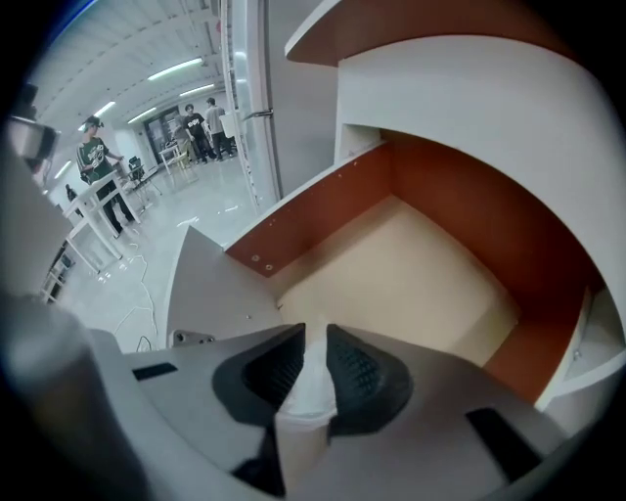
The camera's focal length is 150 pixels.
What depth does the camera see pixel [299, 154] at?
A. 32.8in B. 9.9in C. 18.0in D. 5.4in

C.

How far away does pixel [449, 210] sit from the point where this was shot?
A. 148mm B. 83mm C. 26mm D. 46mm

A.

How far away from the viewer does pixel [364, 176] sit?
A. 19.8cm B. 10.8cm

A.

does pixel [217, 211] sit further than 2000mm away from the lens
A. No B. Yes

A.

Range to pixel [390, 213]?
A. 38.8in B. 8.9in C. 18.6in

B.

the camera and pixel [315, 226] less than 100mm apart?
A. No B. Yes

A.

